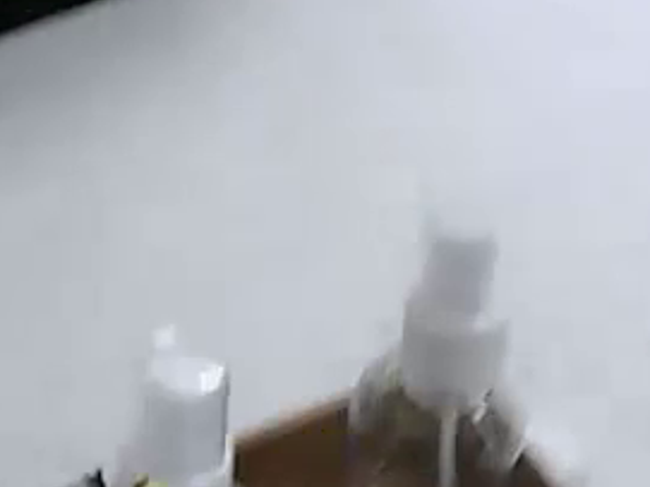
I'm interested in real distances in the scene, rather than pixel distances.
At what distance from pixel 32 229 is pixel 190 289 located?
69 millimetres

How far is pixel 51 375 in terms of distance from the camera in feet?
1.199

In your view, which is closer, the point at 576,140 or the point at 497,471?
the point at 497,471

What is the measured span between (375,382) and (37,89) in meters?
0.261

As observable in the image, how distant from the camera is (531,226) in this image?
16.44 inches

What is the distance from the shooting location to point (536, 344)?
0.387m

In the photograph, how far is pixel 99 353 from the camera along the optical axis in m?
0.372

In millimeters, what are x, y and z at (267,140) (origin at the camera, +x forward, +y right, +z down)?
(442, -23, -42)

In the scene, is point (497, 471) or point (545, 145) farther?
point (545, 145)

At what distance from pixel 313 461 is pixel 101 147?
18.1 centimetres

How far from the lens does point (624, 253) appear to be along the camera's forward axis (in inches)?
16.21

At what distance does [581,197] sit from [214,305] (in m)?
0.147

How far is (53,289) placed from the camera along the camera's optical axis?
39.0 centimetres

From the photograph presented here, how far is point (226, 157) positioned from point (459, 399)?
210mm

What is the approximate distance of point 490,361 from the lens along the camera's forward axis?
0.801 feet

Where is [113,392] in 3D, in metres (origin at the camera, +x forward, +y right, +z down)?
(0.362, -0.072, 0.051)

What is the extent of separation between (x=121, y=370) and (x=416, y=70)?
0.623 ft

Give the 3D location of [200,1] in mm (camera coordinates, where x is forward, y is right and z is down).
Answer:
(498, -57, -111)

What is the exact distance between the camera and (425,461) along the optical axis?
260mm

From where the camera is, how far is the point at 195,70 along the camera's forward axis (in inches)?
18.44

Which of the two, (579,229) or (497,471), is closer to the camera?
(497,471)
